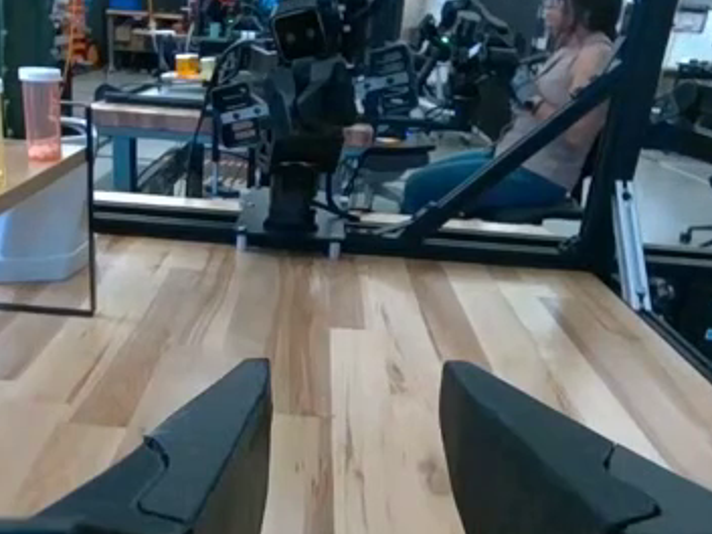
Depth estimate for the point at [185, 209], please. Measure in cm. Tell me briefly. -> It's roughly 81.4 cm from the lens.
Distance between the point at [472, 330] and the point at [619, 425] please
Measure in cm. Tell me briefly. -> 15.9 cm
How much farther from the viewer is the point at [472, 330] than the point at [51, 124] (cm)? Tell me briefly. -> Approximately 15.7 cm.
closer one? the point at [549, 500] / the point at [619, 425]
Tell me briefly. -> The point at [549, 500], I think.
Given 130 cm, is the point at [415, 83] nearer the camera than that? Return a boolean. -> true
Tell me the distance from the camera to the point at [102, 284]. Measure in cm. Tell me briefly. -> The camera is 61.3 cm from the point at [102, 284].
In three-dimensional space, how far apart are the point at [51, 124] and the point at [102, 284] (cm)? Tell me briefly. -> Just about 20.5 cm.
